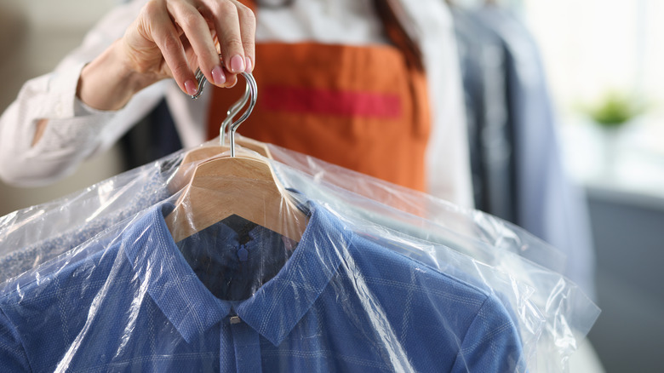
Q: Of the wooden hanger located at (235, 193) and the blurred green plant located at (615, 110), which has the smaller depth?
A: The wooden hanger
Q: Of point (376, 16) and the metal hanger hook located at (234, 107), which has the smaller depth?
A: The metal hanger hook located at (234, 107)
Q: how far between the shirt collar located at (252, 311) and the wooden hanger located at (235, 193)
Measure in meters.
A: 0.106 m
Q: How far is the shirt collar located at (252, 311) from me, looking through this camera in meters?
A: 0.760 m
Q: What's the straight distance from the metal hanger hook located at (234, 107) over to the blurred green plant located at (615, 110) in meters?
A: 1.715 m
